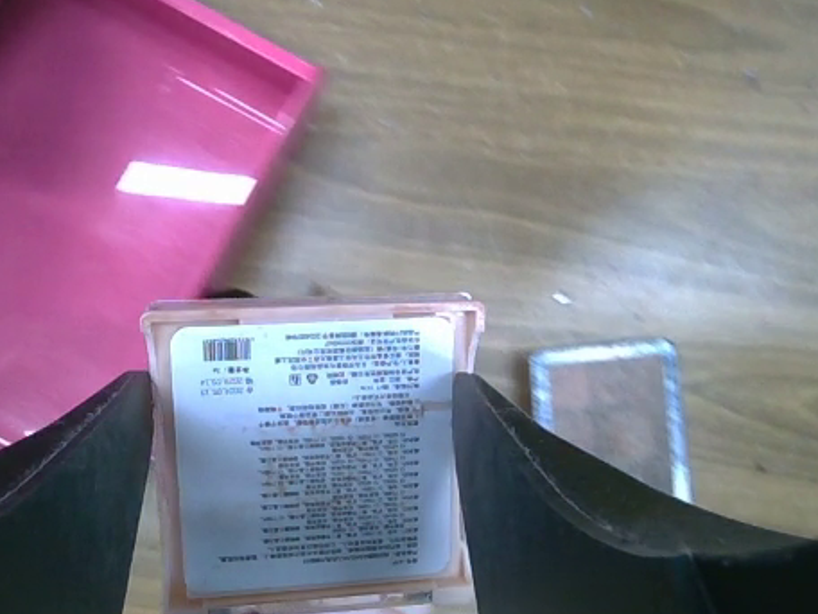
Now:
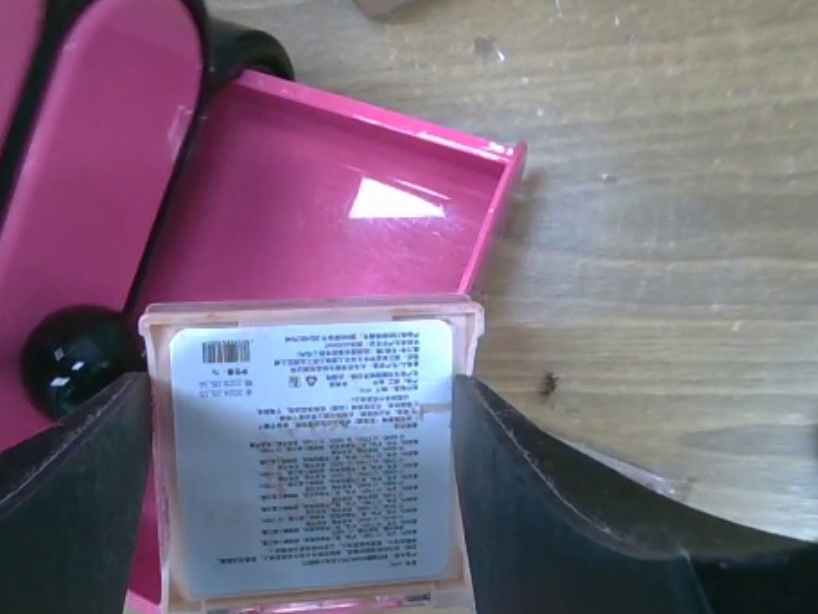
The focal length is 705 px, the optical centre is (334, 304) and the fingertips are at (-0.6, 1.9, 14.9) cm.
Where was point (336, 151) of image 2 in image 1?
[152, 45]
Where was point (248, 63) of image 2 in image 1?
out of view
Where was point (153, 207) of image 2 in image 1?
out of view
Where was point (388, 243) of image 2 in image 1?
[187, 141]
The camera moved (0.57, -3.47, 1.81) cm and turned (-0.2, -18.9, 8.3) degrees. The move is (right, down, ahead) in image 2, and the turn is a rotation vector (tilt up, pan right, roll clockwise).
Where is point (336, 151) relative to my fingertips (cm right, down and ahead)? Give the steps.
In image 1: (152, 45)
Lens distortion: small
Corrected for the turn = (152, 45) rotated by (0.2, 18.9, -8.3) degrees = (353, 63)
Shift in y = 63 - 151 = -88 px
Pixels from centre = 63 - 304 = -241 px
Depth = (focal length * move down - pixels from centre * move ahead) / shift = (705 * (-3.47) - (-241) * 1.81) / (-88) = (-2446.35 - (-436.21)) / (-88) = -2010.14 / (-88) = 22.8 cm
Right of the camera = (x - centre x) * depth / focal length = (336 - 334) * 22.8 / 705 = 0.1 cm
Down from the camera = (y - centre y) * depth / focal length = (151 - 304) * 22.8 / 705 = -4.9 cm
From the fingertips = (right, down, depth) - fingertips = (0.1, -4.9, 22.8) - (-0.6, 1.9, 14.9) = (0.7, -6.8, 7.9) cm
Would closing now pinch that exact spot? no
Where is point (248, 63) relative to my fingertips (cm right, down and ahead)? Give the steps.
In image 1: out of view, so can't triangulate
Depth ~ 20.8 cm
Right of the camera = (x - centre x) * depth / focal length = (248 - 334) * 20.8 / 705 = -2.5 cm
Down from the camera = (y - centre y) * depth / focal length = (63 - 304) * 20.8 / 705 = -7.1 cm
From the fingertips = (right, down, depth) - fingertips = (-2.5, -7.1, 20.8) - (-0.6, 1.9, 14.9) = (-1.9, -9.0, 5.9) cm
Would closing now pinch that exact spot? no
